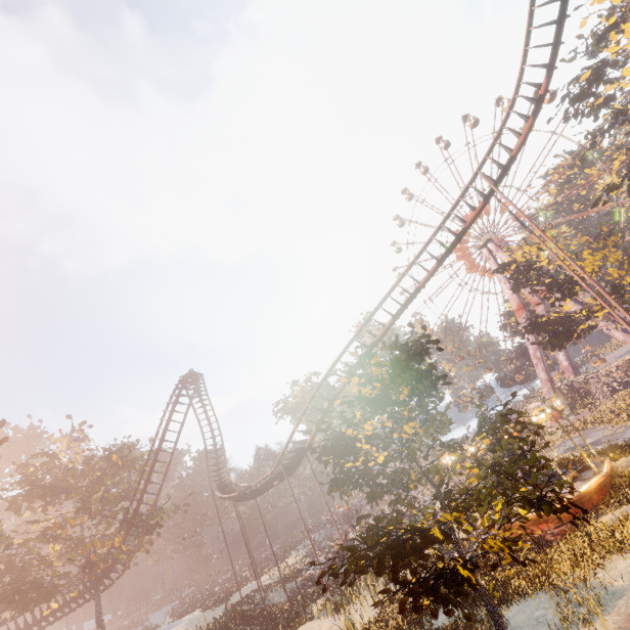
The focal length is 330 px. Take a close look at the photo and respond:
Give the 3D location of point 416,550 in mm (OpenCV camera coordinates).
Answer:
(1741, 3997, 5611)

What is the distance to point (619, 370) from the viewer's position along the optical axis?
41593mm

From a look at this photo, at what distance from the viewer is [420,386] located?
739 centimetres

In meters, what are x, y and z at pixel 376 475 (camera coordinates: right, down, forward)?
(1.55, 3.94, 8.14)

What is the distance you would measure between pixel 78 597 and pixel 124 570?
462 centimetres

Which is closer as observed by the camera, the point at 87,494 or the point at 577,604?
the point at 577,604

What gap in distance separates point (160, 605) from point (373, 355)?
98151 mm

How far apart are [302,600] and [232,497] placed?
32.0 feet

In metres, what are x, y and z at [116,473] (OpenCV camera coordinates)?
(-19.67, 15.62, 32.80)

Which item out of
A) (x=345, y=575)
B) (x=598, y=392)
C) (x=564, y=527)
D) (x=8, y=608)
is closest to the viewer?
(x=345, y=575)

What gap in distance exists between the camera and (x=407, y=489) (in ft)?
26.9

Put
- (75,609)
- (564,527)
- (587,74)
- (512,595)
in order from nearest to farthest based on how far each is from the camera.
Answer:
1. (512,595)
2. (564,527)
3. (587,74)
4. (75,609)

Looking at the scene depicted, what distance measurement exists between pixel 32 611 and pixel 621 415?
52976mm

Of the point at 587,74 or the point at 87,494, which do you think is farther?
the point at 87,494

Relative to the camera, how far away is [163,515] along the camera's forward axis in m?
35.0

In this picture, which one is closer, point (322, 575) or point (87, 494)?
point (322, 575)

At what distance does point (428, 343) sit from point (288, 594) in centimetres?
3161

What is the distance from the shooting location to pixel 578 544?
441 inches

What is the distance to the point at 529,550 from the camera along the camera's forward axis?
16.4m

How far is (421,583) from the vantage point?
214 inches

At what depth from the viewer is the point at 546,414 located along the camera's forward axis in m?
17.4

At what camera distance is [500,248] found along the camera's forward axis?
51.1 meters

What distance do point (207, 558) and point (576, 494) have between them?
293ft
